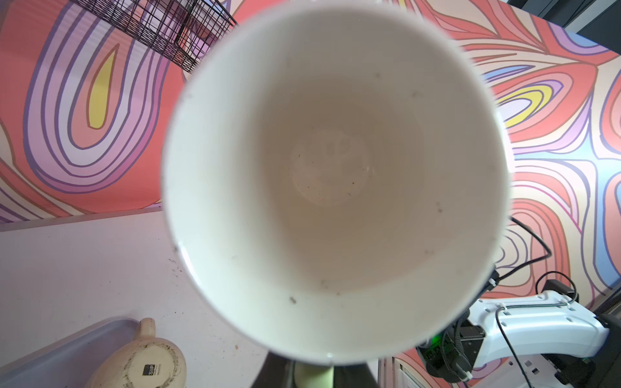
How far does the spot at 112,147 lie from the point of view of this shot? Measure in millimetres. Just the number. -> 445
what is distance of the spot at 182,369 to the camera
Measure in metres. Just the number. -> 0.271
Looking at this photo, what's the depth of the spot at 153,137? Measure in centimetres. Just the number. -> 50.3
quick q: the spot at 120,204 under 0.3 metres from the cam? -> nope
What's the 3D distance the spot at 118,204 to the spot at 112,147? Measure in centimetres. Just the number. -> 14.8
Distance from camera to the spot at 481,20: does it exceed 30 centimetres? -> yep
